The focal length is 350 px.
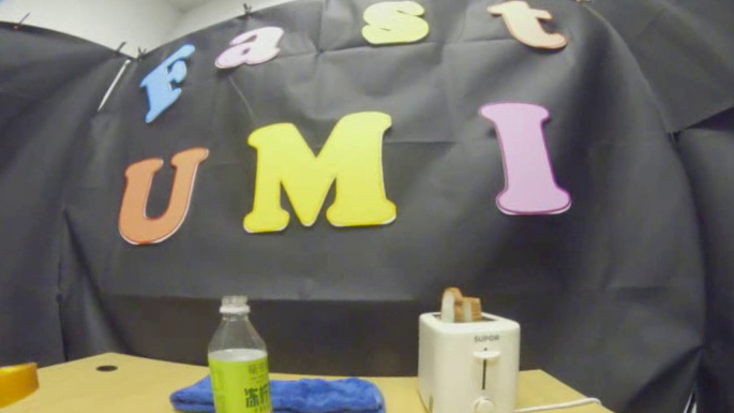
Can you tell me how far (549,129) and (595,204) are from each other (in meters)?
0.22

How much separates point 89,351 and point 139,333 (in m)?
0.32

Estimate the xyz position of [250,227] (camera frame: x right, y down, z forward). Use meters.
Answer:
(-0.272, 0.048, 0.772)

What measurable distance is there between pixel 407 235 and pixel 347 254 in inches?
5.18

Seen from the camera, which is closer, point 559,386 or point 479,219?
point 559,386

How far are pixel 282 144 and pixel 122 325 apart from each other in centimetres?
73.8

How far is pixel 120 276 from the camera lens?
81.5 centimetres

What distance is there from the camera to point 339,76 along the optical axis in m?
0.91

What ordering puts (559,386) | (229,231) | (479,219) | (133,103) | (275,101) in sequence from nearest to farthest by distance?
(559,386)
(479,219)
(229,231)
(275,101)
(133,103)

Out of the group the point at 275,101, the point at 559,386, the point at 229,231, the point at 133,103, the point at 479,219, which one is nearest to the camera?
the point at 559,386

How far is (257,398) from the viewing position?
10.83 inches

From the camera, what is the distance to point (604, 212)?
61.1 centimetres

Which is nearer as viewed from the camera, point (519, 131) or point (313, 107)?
point (519, 131)

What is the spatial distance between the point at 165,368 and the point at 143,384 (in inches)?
5.87

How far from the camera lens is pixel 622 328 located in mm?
528

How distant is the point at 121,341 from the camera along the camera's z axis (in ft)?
2.50

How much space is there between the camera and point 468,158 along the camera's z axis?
0.72 meters

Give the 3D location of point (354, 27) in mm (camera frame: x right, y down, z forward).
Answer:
(-41, -678, 986)

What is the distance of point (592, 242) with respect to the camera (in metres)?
0.60

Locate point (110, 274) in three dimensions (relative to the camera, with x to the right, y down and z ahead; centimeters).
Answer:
(-79.0, 17.8, 82.7)

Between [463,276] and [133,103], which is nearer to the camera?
[463,276]

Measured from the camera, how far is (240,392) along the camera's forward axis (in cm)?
26.9

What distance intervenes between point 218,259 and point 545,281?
0.73m
